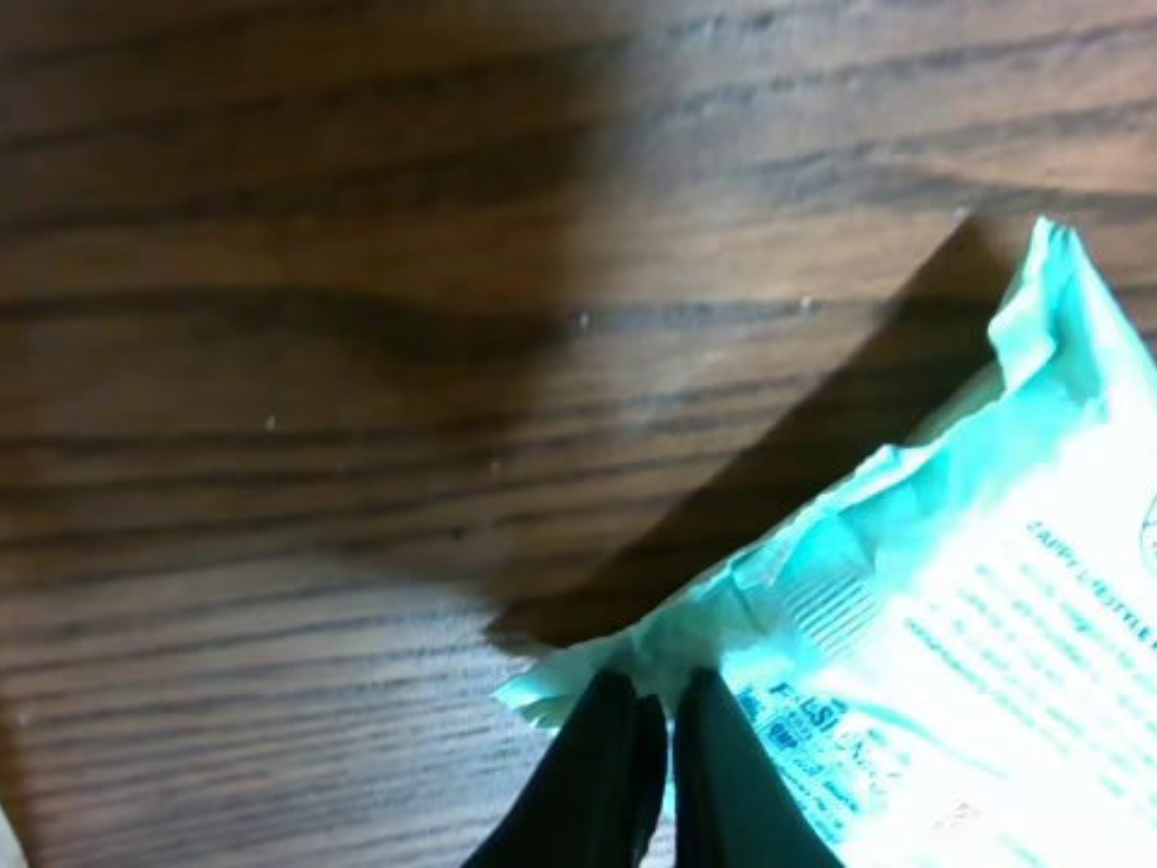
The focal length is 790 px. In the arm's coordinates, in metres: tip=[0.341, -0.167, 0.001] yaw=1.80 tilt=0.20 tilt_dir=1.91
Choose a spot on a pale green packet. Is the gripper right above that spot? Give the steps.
Pale green packet: pixel (1052, 683)
Where the gripper would land: (621, 658)
Error right in the picture ≈ 0.043 m
Error up in the picture ≈ 0.011 m, ignoring height (the point only appears below the landing spot because of the viewpoint)
Picture right, in the arm's axes = (cos(yaw), sin(yaw)) = (cos(1.80), sin(1.80)) = (-0.227, 0.974)
Picture up, in the arm's axes = (-sin(yaw), cos(yaw)) = (-0.974, -0.227)
Move = error right × picture right + error up × picture up = 0.043 × (-0.227, 0.974) + 0.011 × (-0.974, -0.227) = (-0.020, 0.039) m
Target = tip + move = (0.341, -0.167) + (-0.020, 0.039) = (0.321, -0.128) m
Distance to move = √((-0.020)² + 0.039²) = 0.044 m
Lined up (within 0.02 m)? 0.044 ≥ 0.02, so no
